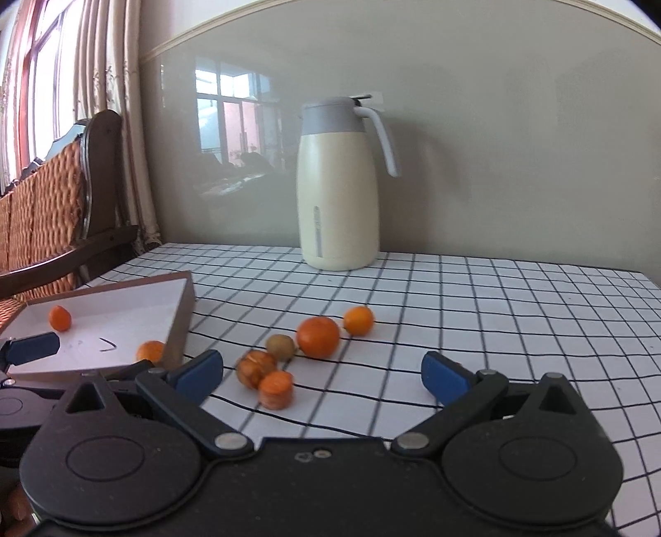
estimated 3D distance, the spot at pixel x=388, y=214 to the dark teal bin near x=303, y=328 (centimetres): dark teal bin not visible
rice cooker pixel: not in this picture
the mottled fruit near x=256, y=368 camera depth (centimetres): 24.3
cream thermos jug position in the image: x=337, y=186
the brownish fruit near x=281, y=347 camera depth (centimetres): 28.3
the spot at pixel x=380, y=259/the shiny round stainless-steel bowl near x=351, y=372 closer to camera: not in frame
